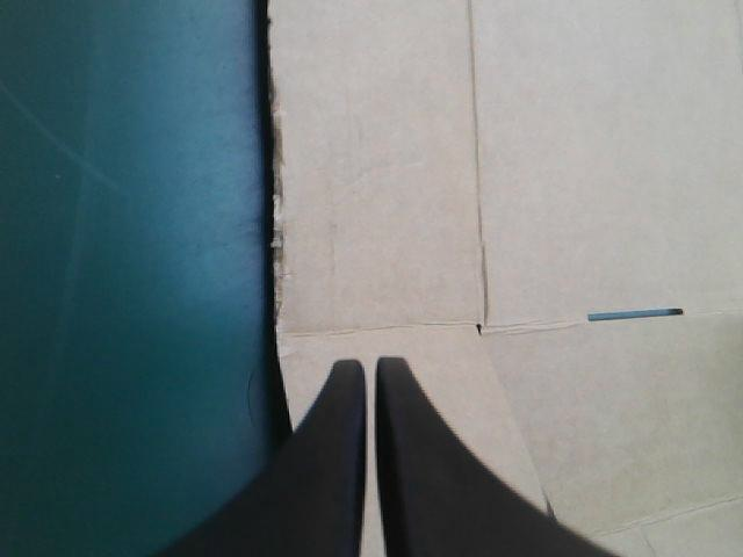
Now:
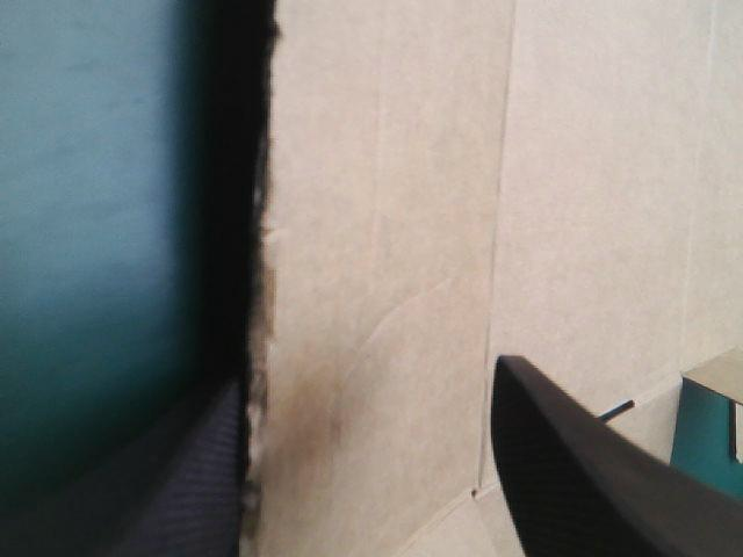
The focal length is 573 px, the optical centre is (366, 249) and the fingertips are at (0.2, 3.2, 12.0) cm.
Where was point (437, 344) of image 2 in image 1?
[416, 202]
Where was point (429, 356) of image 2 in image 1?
[410, 207]
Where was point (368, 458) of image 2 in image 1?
[362, 255]
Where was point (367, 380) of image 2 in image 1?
[355, 207]
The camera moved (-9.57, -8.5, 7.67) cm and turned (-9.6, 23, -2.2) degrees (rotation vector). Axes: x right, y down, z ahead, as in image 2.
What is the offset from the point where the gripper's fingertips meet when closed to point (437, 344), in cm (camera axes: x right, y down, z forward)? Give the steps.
Same point in image 1: (416, 202)
Lens distortion: small
With the camera's turn undone = (416, 202) rotated by (9.6, -23, 2.2) degrees = (181, 94)
Disparity in x = 181 - 437 = -256 px
Pixels from centre = 181 - 366 = -185 px
Depth = (focal length · move right - pixels from centre · move ahead) / disparity = (573 · (-9.57) - (-185) · 7.67) / (-256) = (-5483.61 - (-1418.95)) / (-256) = -4064.66 / (-256) = 15.9 cm
Right of the camera = (x - centre x) · depth / focal length = (437 - 366) · 15.9 / 573 = 2.0 cm
Down from the camera = (y - centre y) · depth / focal length = (344 - 249) · 15.9 / 573 = 2.6 cm
From the fingertips = (right, down, depth) - fingertips = (2.0, 2.6, 15.9) - (0.2, 3.2, 12.0) = (1.8, -0.6, 3.9) cm
Between the fingers? no
